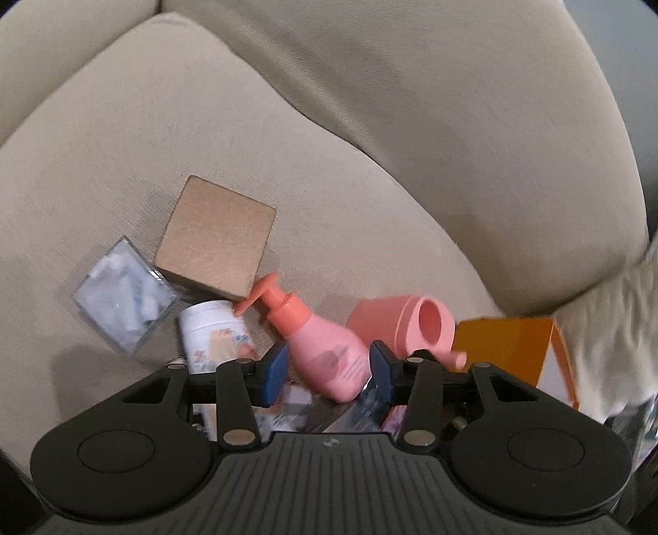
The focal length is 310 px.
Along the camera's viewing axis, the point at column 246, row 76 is 23 centimeters out.
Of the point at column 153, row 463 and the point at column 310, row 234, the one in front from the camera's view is the point at column 153, row 463.
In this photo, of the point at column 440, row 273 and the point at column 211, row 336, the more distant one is the point at column 440, row 273.
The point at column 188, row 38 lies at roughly 20 centimeters from the camera.
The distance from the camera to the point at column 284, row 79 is 27 centimeters.
